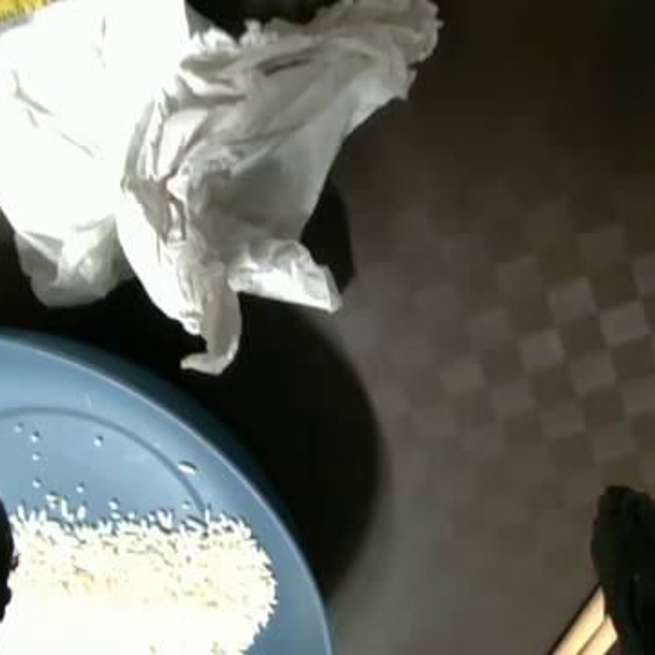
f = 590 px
Moving the small light-blue bowl at <10, 412> over to the white tissue at <151, 130> requires a horizontal shift in the frame to the right.
In this shot, the vertical image direction of the small light-blue bowl at <10, 412> with respect to the white tissue at <151, 130> is down.
